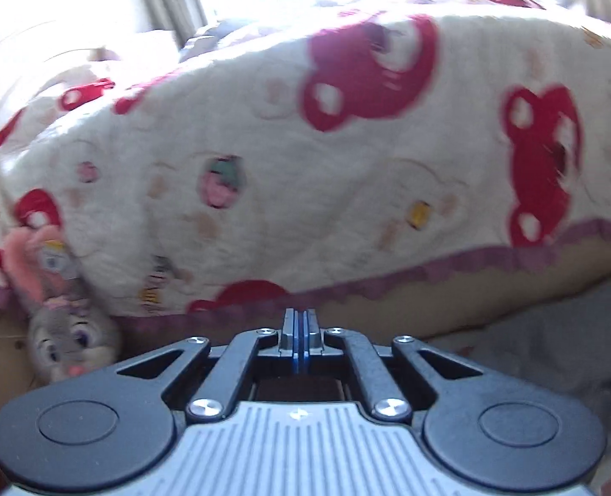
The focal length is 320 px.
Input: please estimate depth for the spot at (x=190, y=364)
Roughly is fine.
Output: approximately 3 in
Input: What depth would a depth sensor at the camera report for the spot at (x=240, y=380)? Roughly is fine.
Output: approximately 3 in
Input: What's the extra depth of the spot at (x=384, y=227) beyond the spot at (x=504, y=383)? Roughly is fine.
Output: approximately 15 in
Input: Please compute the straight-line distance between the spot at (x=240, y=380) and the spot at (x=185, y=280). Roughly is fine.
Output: approximately 19 in
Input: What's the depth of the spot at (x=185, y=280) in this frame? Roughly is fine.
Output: approximately 20 in
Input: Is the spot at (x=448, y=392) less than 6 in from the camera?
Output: yes
